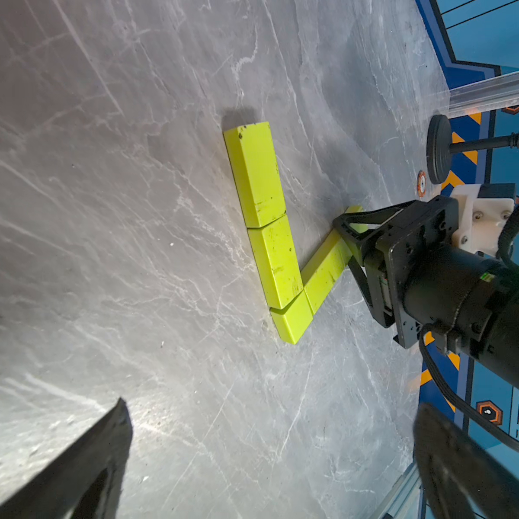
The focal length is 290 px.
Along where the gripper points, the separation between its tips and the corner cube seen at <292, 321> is 4.7in.
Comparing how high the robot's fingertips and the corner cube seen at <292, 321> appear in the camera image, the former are lower.
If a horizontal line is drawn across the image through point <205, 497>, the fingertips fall above it.
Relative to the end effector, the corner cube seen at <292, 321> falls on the right.
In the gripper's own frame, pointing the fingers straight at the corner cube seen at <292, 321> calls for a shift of 0.5in to the right and 2.3in down.
